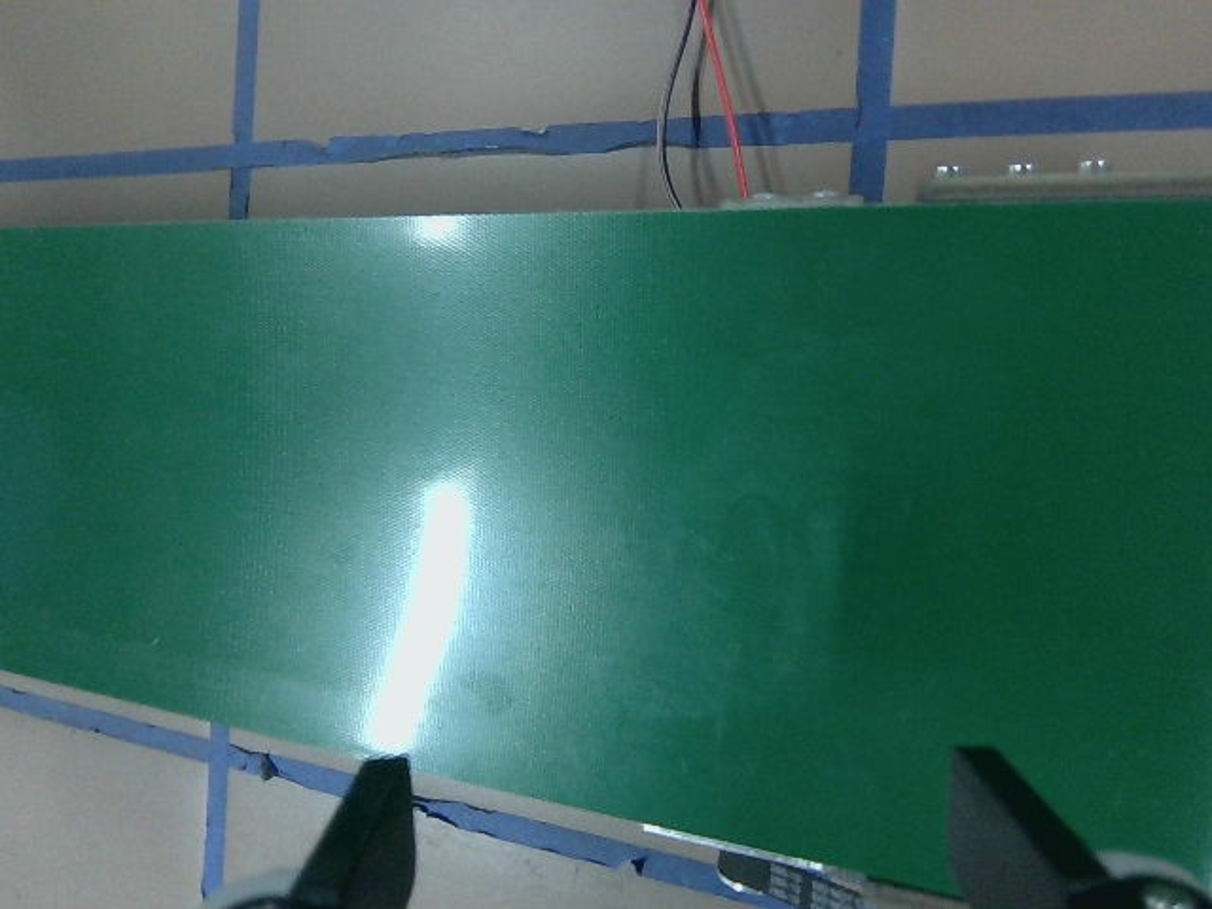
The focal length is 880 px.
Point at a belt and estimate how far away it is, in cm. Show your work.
Location: (425, 605)
Opposite edges: (606, 214), (606, 813)
Size in the image = 813 − 214 = 599 px
Real size ≈ 14.7 cm
Depth = focal length × real size / size in the image = 880 × 14.7 / 599 = 21.6 cm
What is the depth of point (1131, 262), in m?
0.175
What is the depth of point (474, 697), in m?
0.230
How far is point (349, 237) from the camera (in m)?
0.242
